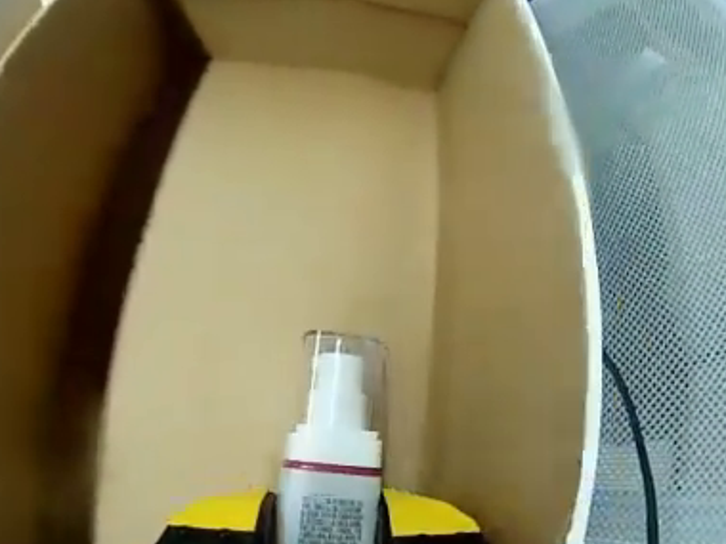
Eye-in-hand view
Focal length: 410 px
- Could you estimate how far pixel (442, 264) is from the camera, in mm?
- Its depth is about 164 mm.
- Which lies at the greater depth: pixel (140, 48) or pixel (478, 350)?
- Pixel (140, 48), it's more distant.
- Guess how far pixel (71, 447) is from the lens. Report lengths in mm.
- Estimated at 112 mm.
- Please report the distance between the lens and pixel (388, 407). Report lengths in mm.
- The camera is 147 mm from pixel (388, 407).
